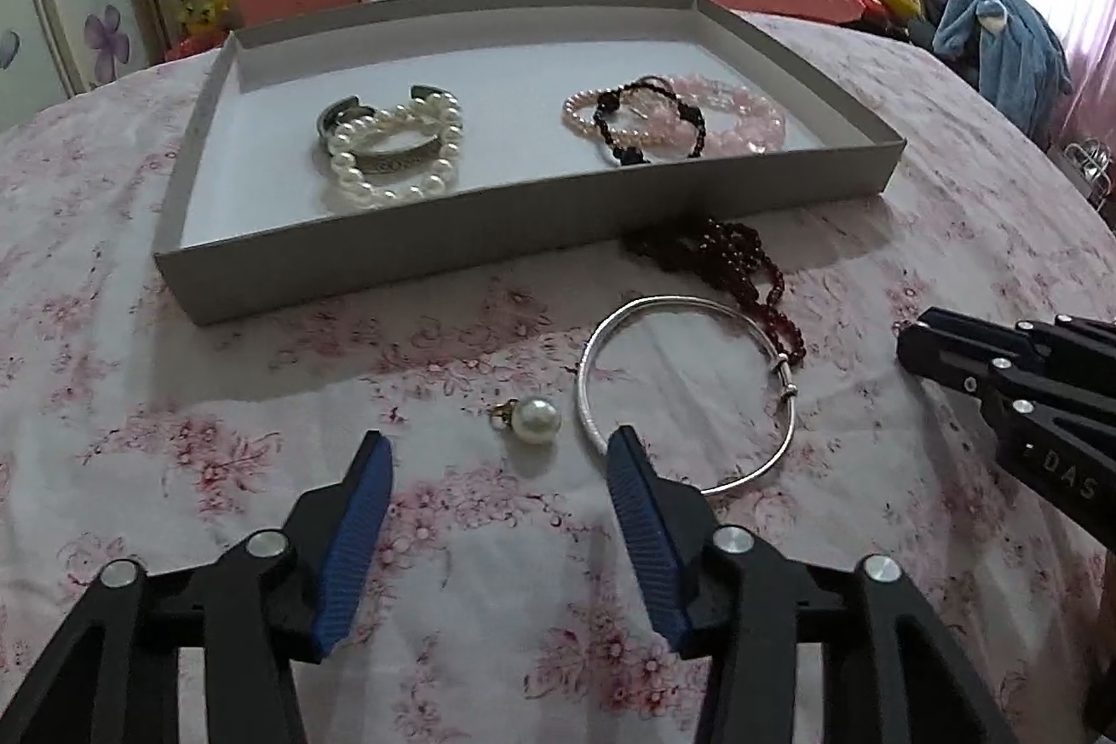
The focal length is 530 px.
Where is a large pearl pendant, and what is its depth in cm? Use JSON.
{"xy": [537, 422], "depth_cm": 13.5}
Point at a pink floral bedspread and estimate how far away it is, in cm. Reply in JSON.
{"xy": [494, 718], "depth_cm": 9.3}
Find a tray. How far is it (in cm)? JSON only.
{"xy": [257, 122], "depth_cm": 24.4}
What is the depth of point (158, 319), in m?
0.16
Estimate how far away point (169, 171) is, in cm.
22.0
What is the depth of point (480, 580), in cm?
11.5
